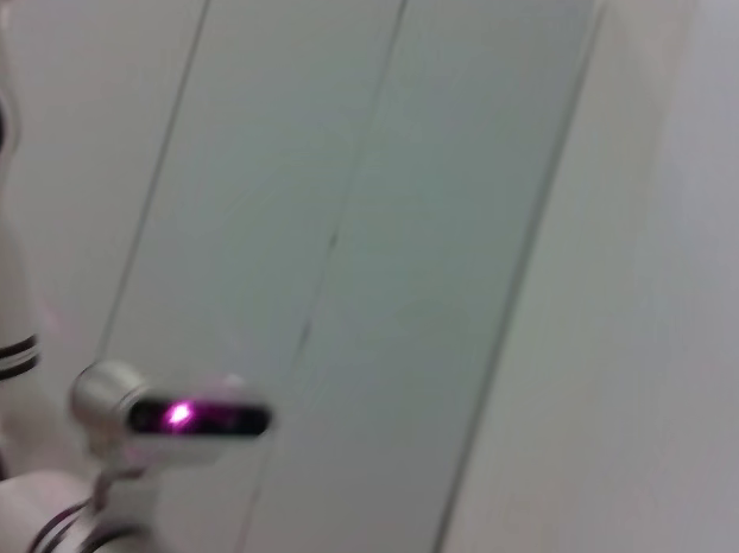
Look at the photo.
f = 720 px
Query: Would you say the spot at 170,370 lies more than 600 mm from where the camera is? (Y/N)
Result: Y
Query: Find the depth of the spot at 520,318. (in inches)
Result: about 46.2 in
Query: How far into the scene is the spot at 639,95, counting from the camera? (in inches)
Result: about 38.4 in
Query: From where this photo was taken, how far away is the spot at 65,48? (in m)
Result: about 1.201 m
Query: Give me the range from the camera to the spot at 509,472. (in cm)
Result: about 106.2 cm
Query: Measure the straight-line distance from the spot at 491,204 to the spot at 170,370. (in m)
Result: about 0.623 m
